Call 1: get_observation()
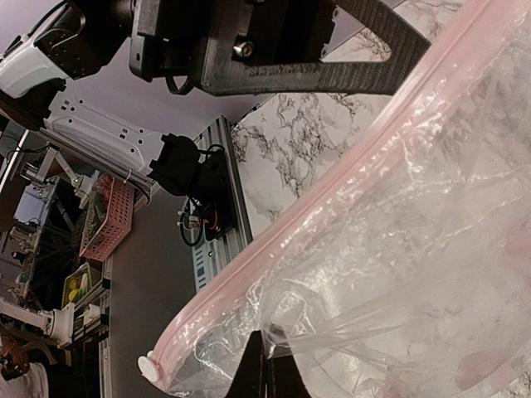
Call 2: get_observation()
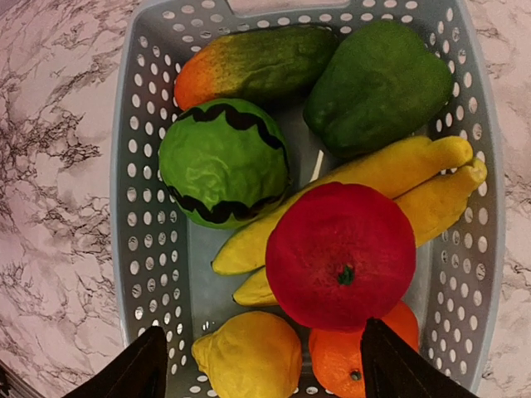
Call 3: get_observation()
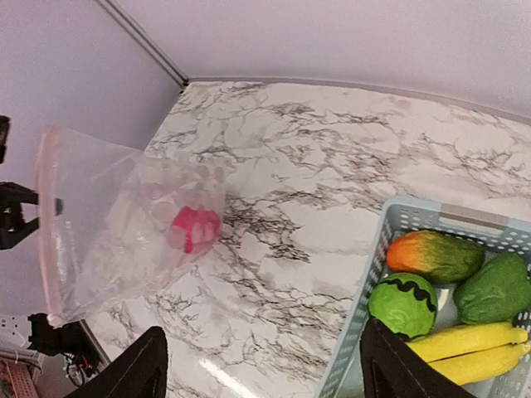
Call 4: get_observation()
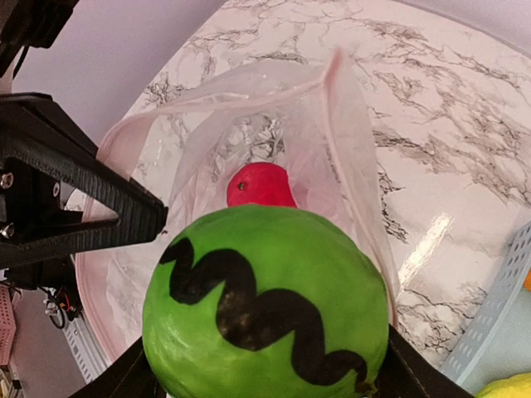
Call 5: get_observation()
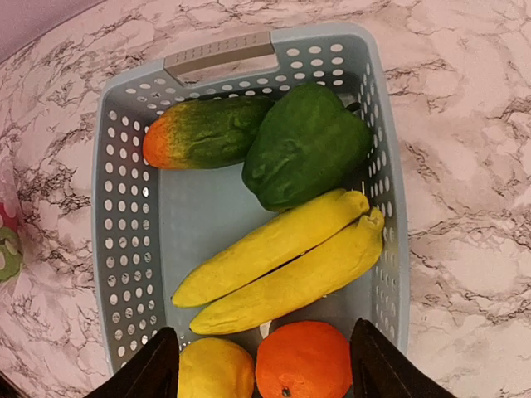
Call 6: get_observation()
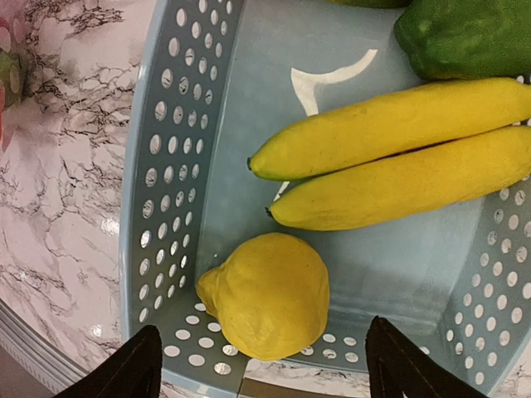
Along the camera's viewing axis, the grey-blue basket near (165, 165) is 0.13 m out.
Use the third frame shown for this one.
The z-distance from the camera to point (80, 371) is 0.49 m.
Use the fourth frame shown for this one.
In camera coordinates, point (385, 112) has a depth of 0.31 m.
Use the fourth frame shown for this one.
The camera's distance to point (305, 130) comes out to 0.34 m.
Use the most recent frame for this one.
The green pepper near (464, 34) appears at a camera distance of 0.10 m.
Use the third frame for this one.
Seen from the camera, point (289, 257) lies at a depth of 0.41 m.
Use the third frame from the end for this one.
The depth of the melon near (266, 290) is 0.06 m.
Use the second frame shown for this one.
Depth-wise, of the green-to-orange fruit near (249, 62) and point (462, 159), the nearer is point (462, 159).
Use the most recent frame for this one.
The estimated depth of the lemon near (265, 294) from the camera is 0.12 m.
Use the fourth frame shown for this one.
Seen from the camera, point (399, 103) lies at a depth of 0.30 m.
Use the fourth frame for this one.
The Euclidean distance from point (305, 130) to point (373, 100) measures 0.09 m.
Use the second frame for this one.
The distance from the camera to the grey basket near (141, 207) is 0.17 m.
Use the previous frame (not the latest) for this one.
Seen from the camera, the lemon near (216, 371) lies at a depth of 0.18 m.
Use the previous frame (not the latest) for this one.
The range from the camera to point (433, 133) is 0.21 m.
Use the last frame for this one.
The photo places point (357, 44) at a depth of 0.16 m.
